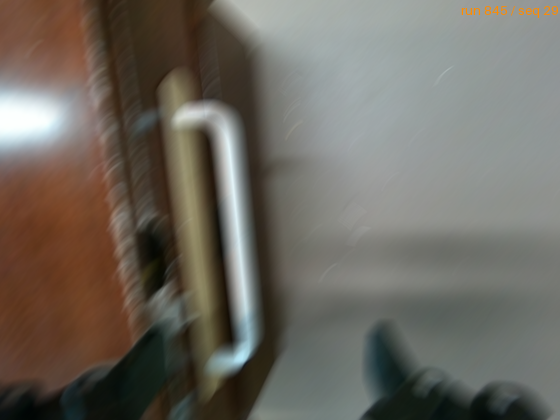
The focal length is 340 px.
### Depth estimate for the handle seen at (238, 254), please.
205 mm.

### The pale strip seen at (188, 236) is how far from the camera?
202 mm.

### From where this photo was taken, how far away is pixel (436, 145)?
309 mm.

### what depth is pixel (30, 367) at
190 mm.

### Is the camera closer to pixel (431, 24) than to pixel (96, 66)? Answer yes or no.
No.

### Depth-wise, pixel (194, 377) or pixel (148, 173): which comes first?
Pixel (148, 173).

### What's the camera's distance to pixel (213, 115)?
193 mm.

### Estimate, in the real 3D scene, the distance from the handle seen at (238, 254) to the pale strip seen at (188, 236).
31 mm.

